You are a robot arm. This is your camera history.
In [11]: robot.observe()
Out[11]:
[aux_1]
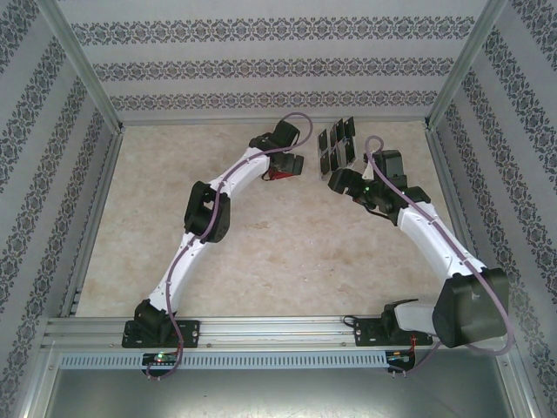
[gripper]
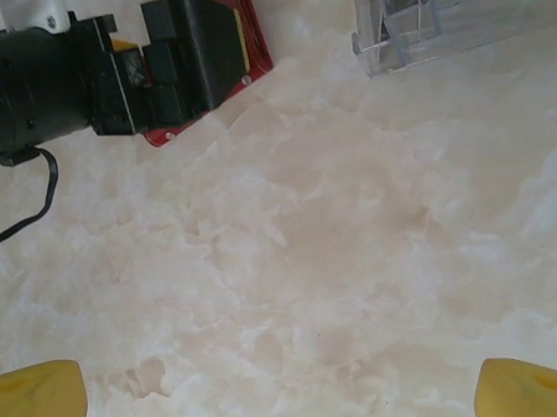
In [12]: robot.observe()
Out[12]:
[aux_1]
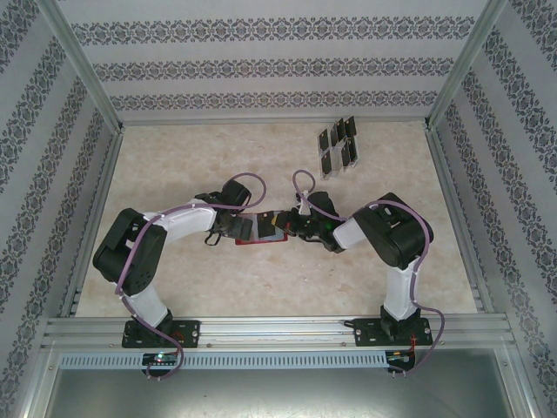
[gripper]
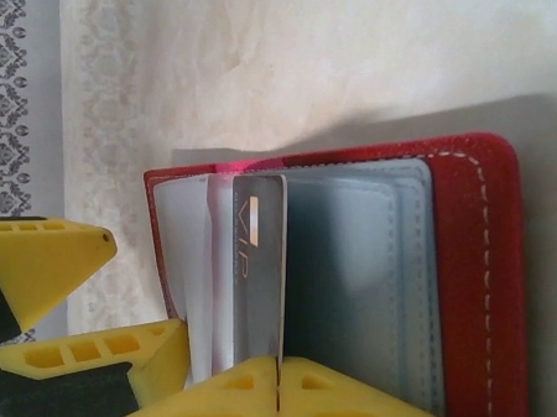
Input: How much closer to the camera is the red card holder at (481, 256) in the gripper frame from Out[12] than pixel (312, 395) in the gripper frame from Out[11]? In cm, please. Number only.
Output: 20.2
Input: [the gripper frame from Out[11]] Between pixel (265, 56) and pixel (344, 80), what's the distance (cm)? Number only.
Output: 5.9
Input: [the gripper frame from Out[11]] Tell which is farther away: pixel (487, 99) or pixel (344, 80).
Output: pixel (344, 80)
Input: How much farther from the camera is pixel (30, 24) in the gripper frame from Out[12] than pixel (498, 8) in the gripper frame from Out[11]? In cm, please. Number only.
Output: 35.5
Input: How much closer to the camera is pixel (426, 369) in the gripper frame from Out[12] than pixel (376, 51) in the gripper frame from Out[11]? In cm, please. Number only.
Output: 19.0
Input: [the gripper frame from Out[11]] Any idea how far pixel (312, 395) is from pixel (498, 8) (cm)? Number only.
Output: 22.3
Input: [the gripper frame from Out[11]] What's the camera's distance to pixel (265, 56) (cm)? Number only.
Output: 30.9
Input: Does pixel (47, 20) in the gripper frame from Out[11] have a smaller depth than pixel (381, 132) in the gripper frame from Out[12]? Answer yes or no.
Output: no
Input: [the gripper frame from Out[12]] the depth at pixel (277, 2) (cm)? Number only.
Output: 12.3
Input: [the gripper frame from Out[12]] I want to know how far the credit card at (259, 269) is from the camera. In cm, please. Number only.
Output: 11.4
